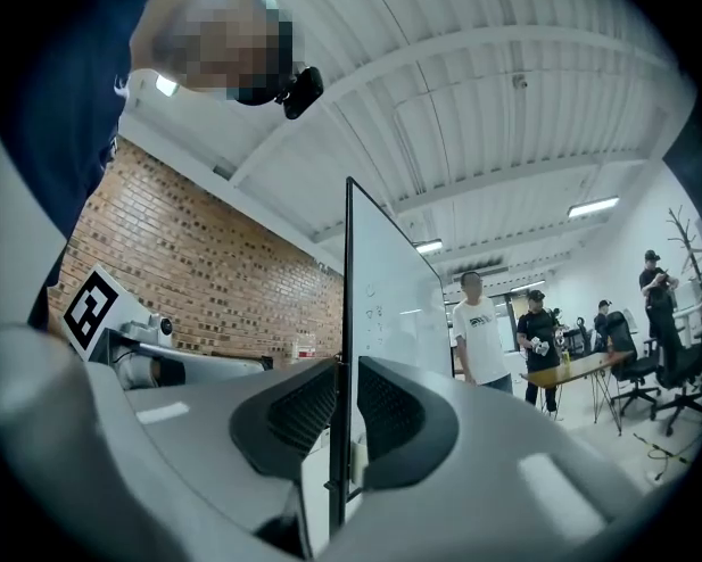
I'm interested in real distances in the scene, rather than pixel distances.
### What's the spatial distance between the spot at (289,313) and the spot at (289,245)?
About 79 centimeters, straight-line.

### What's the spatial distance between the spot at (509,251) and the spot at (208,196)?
About 459 centimeters, straight-line.

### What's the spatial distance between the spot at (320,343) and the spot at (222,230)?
About 163 centimeters, straight-line.

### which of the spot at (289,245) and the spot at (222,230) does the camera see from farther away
The spot at (289,245), I'd say.

